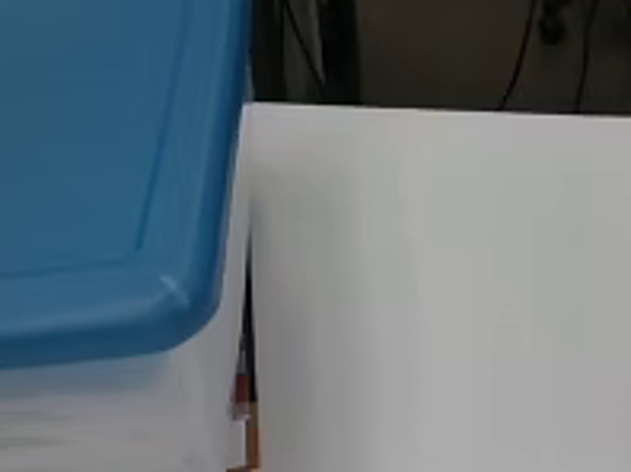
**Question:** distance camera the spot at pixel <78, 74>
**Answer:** Roughly 46.2 cm

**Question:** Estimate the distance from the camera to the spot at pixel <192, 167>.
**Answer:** Roughly 40.4 cm

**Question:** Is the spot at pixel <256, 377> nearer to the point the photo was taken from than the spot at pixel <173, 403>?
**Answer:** No

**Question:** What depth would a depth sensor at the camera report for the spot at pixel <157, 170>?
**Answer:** Roughly 40.6 cm

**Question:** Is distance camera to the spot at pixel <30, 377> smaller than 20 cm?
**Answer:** No

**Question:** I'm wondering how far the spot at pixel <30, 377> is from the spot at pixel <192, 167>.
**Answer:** Roughly 10.7 cm

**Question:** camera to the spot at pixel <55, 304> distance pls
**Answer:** Roughly 35.9 cm

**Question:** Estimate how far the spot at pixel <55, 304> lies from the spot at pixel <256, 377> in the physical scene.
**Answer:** Roughly 24.1 cm

